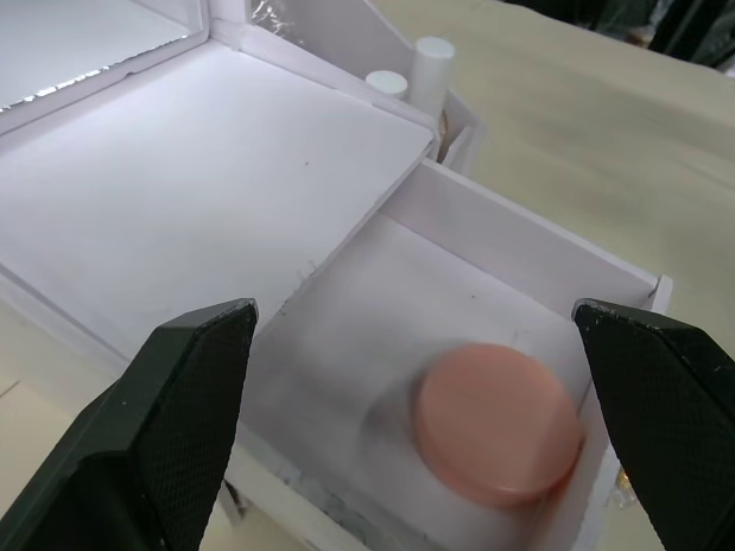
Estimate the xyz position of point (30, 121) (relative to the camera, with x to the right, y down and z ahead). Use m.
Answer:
(-0.132, -0.060, 0.182)

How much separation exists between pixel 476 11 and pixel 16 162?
2.074ft

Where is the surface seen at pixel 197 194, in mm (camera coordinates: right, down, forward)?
(-61, -29, 169)

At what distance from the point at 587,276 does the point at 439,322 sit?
6.3 cm

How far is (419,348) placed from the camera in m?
0.19

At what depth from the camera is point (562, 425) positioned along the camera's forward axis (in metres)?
0.15

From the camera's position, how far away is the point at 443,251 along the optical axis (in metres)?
0.22

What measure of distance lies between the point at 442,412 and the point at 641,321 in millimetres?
84

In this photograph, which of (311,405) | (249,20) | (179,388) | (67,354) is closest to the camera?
(179,388)

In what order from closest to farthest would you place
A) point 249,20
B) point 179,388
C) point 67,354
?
point 179,388
point 67,354
point 249,20

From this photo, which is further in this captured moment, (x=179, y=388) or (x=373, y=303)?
(x=373, y=303)

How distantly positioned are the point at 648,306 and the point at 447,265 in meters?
0.08

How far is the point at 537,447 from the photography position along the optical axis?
0.14 metres

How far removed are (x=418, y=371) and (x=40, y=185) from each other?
5.96 inches

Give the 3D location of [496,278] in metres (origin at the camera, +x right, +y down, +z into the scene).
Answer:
(0.060, 0.001, 0.216)

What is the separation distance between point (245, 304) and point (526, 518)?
118 millimetres

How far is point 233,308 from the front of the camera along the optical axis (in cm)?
9.2

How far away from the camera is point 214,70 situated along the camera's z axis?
222mm

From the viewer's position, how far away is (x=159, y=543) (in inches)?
2.45

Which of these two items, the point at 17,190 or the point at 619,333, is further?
the point at 17,190

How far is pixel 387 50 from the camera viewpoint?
1.001 feet

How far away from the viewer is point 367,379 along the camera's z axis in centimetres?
17.7
